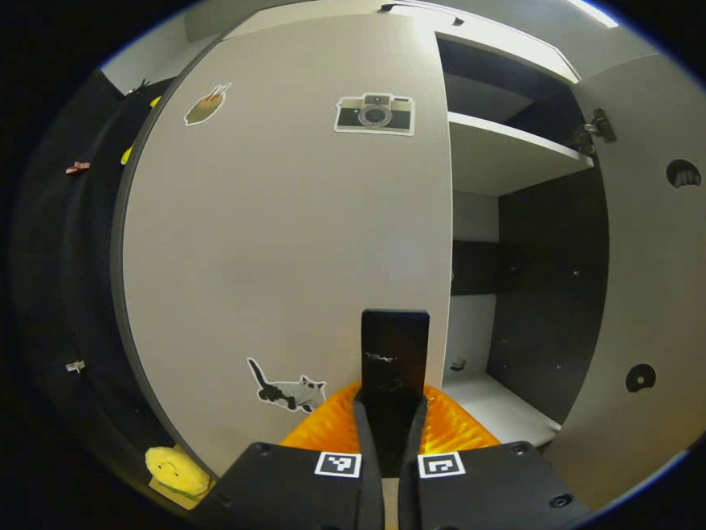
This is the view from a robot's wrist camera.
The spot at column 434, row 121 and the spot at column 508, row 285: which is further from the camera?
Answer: the spot at column 508, row 285
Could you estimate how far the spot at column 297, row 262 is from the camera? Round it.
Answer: 6 inches
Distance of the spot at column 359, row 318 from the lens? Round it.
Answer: 6 inches
